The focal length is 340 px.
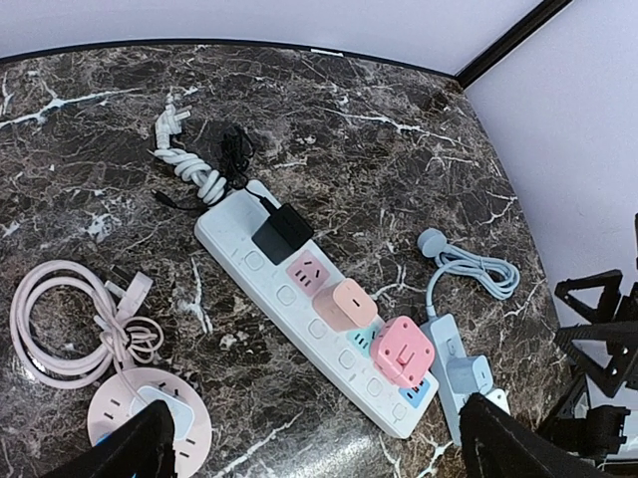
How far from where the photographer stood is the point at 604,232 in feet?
1.671

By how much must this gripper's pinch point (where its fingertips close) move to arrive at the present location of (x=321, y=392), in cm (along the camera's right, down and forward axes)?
(0.8, 9.6, 22.1)

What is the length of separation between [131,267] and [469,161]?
55.6cm

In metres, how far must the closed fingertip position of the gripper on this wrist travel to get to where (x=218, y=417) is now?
0.218

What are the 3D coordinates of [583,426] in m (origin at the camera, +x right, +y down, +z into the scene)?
(0.465, 0.318, 0.390)

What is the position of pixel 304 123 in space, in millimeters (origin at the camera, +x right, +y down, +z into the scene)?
(-8, -147, 417)

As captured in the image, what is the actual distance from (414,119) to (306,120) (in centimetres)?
21.1

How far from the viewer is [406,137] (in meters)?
0.500

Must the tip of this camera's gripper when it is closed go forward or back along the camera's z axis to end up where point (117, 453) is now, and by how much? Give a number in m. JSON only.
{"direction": "back", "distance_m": 0.032}

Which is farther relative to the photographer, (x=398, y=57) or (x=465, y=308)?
(x=398, y=57)

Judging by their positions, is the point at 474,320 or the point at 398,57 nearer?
the point at 474,320

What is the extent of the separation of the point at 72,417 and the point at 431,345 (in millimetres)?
349

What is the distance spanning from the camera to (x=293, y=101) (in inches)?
16.69

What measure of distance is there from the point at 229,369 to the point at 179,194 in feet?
0.569

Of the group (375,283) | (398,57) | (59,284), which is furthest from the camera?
(398,57)

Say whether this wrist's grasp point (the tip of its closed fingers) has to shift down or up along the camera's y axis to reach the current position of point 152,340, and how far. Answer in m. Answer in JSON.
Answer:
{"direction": "down", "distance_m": 0.030}

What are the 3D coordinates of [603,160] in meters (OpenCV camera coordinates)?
(0.576, -0.156, 0.487)

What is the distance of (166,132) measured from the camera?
316mm

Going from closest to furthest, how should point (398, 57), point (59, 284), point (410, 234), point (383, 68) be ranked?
point (59, 284) → point (410, 234) → point (383, 68) → point (398, 57)

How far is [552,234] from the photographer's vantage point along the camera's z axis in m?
0.616

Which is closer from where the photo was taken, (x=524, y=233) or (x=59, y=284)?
(x=59, y=284)

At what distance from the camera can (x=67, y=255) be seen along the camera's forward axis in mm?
252

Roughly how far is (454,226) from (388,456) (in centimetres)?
33.0

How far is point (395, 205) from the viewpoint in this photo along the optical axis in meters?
0.438

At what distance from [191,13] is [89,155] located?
23.2 cm

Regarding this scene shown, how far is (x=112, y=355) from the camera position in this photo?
233 millimetres

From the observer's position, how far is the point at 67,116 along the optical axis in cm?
28.6
